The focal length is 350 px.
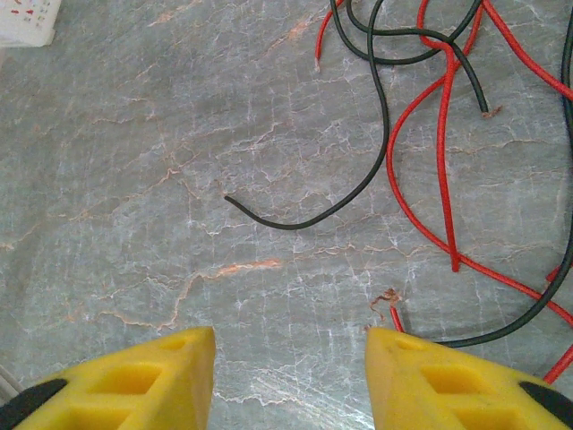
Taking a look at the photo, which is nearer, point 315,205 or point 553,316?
point 553,316

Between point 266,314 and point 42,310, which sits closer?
point 266,314

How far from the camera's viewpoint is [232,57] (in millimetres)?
281

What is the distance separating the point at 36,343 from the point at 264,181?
0.310 metres

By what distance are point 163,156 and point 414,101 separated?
211mm

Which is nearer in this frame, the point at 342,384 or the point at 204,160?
the point at 342,384

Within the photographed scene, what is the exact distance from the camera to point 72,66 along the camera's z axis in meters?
0.416

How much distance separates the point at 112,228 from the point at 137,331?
9.9cm

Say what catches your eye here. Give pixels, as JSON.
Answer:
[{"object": "black cable", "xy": [366, 181]}]

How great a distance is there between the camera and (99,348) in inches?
11.95

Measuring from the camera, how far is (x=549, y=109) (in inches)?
6.53

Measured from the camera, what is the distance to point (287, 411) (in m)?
0.207

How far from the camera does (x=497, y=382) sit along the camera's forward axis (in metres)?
0.064

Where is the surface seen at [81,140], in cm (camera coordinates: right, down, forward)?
(-22.6, -7.8, 37.7)

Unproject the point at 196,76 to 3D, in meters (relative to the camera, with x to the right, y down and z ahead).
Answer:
(-0.080, -0.116, 0.299)

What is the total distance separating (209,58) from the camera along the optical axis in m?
0.295

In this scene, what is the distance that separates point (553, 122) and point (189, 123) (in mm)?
248

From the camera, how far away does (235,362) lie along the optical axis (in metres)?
0.231
